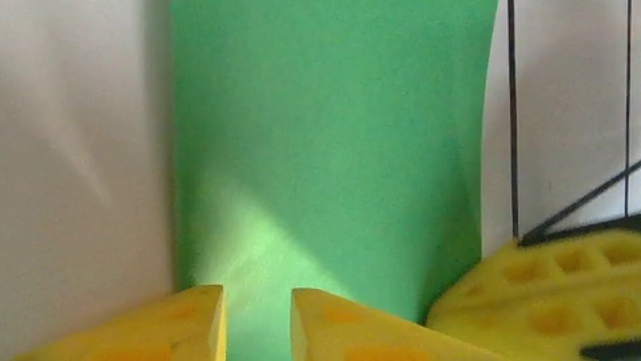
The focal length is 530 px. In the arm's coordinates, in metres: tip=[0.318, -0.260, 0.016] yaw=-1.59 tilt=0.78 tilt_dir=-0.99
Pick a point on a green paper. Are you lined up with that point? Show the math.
Green paper: pixel (333, 14)
Going straight down, the gripper lands at: (233, 301)
Offset right in the image ≈ 0.025 m
Offset up in the image ≈ 0.055 m
Image right, in the arm's axes = (cos(yaw), sin(yaw)) = (cos(-1.59), sin(-1.59)) = (-0.019, -1.000)
Image up, in the arm's axes = (-sin(yaw), cos(yaw)) = (1.000, -0.019)
Move = offset right × image right + offset up × image up = 0.025 × (-0.019, -1.000) + 0.055 × (1.000, -0.019) = (0.055, -0.026) m
New position = tip + move = (0.318, -0.260) + (0.055, -0.026) = (0.373, -0.286) m
Length of the move = √(0.055² + (-0.026)²) = 0.061 m
Lined up (within 0.02 m)? 0.061 ≥ 0.02, so no
